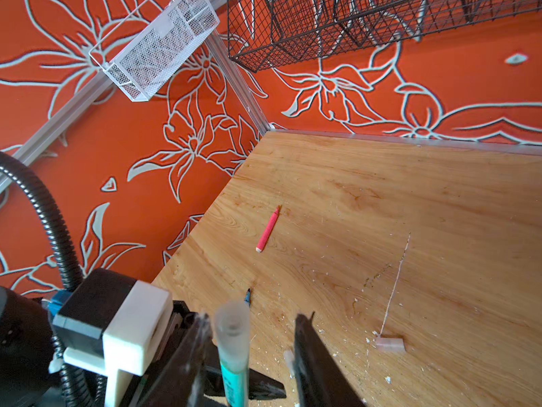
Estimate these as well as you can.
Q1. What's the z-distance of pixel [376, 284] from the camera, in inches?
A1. around 15.6 in

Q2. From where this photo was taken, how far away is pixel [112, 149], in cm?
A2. around 55.8 cm

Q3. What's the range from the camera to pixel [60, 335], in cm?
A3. around 10.5 cm

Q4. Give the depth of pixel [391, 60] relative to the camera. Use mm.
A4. around 444 mm

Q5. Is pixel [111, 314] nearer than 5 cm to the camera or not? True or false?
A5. false

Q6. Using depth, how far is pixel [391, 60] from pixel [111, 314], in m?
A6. around 0.545 m

